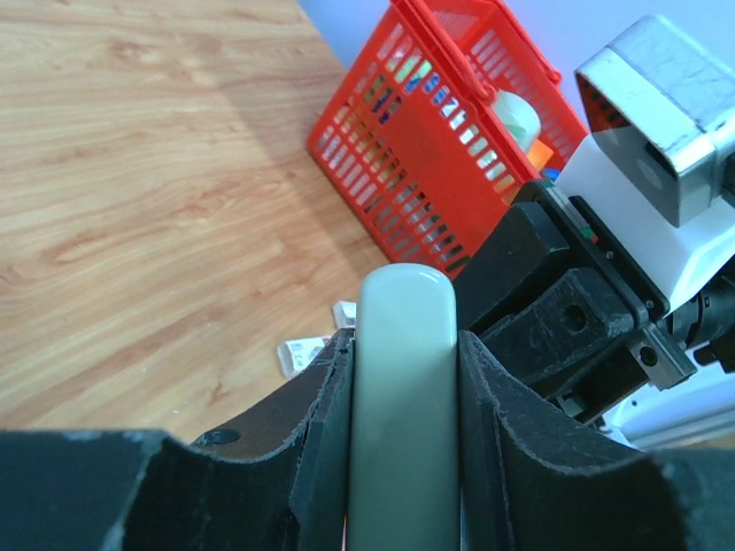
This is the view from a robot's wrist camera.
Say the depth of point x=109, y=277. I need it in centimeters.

The camera is 41.5 centimeters from point x=109, y=277.

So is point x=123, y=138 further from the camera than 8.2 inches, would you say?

yes

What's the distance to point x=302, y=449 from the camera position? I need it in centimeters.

Depth: 7.2 centimeters.

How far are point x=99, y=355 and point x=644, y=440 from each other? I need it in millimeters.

Close to 839 millimeters.

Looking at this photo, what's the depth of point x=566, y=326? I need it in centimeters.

Its depth is about 13.8 centimeters.

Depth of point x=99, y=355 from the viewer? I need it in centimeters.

It's 38.2 centimeters away.

